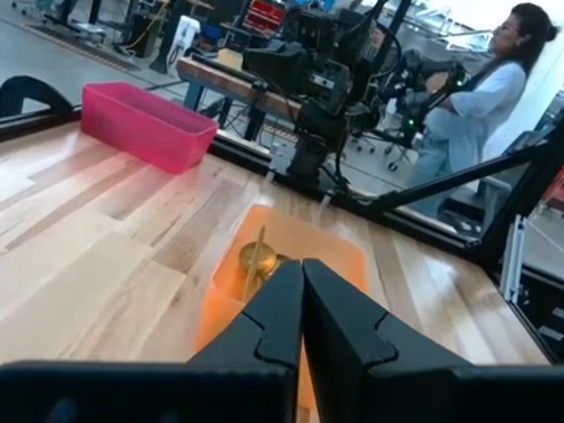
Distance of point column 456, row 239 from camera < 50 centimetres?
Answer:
No
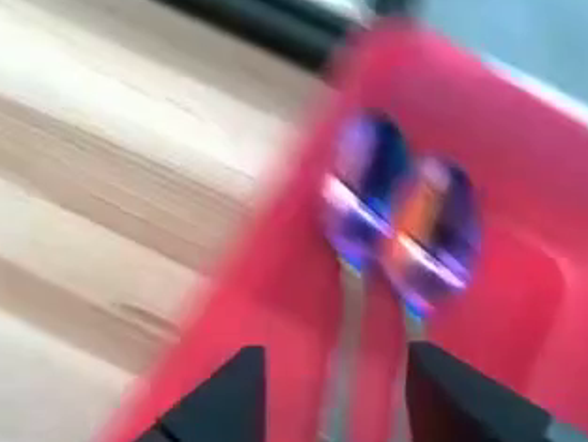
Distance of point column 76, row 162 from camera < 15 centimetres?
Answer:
No
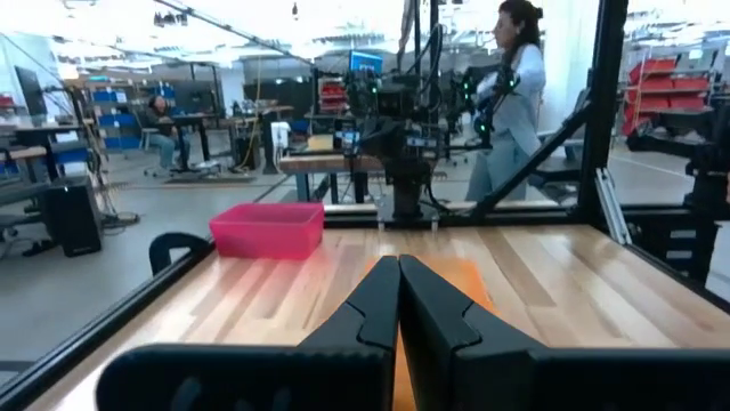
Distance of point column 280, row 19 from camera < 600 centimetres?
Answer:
Yes
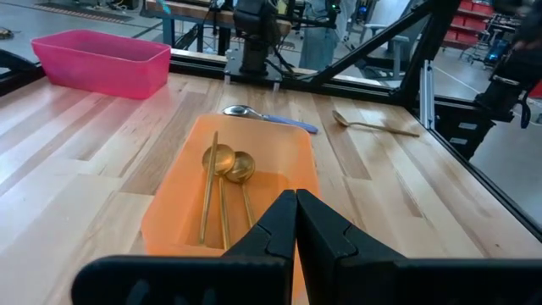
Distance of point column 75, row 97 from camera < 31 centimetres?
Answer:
No
